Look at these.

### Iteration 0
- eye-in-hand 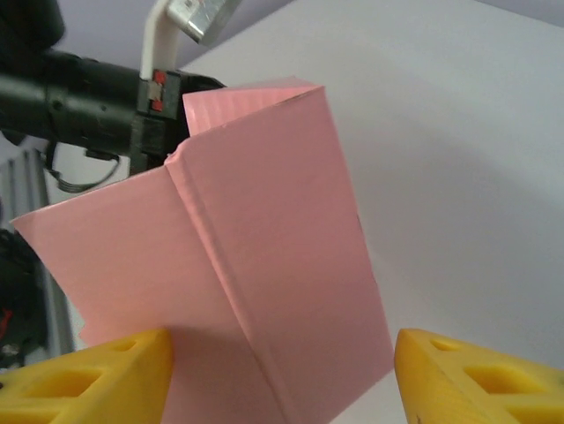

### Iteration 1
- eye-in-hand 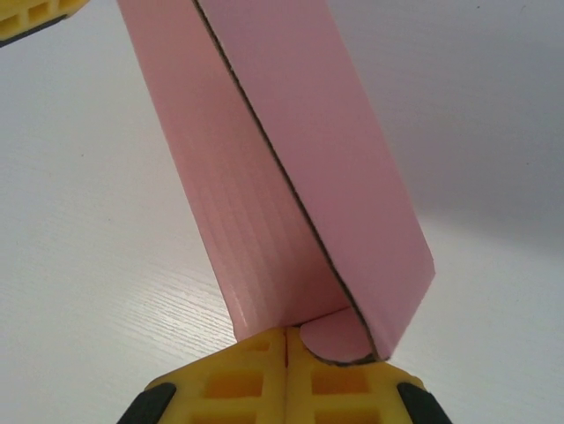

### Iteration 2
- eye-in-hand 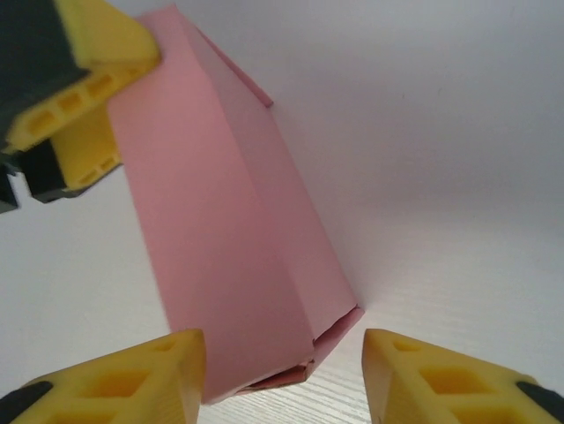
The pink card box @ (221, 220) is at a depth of 13 centimeters.
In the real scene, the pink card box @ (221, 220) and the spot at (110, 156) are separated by 9 centimeters, point to point.
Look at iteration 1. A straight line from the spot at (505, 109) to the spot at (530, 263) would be 7 centimeters long.
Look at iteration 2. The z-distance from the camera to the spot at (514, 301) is 17 centimeters.
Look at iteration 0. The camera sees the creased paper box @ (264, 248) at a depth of 9 centimeters.
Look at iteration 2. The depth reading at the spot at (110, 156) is 18 centimeters.
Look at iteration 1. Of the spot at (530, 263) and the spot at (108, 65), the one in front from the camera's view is the spot at (530, 263).
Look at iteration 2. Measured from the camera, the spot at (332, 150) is 21 centimeters away.
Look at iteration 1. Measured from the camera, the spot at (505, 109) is 16 centimeters away.
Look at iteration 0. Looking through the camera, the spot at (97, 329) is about 9 centimeters away.
